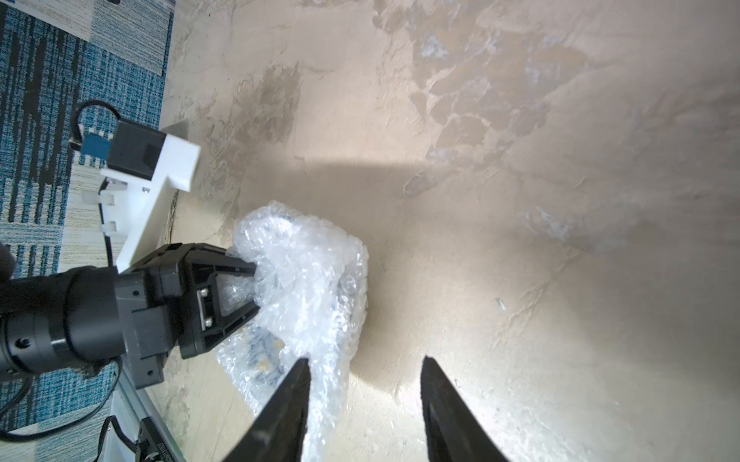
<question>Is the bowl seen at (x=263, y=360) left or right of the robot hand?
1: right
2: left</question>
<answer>2</answer>
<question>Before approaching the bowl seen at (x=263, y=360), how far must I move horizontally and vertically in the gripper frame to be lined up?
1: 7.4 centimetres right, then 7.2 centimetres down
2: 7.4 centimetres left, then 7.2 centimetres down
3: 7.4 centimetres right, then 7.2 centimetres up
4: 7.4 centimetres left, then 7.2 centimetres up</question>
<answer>2</answer>
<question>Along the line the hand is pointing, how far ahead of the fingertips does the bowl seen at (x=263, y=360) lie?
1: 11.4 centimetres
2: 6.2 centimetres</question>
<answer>2</answer>
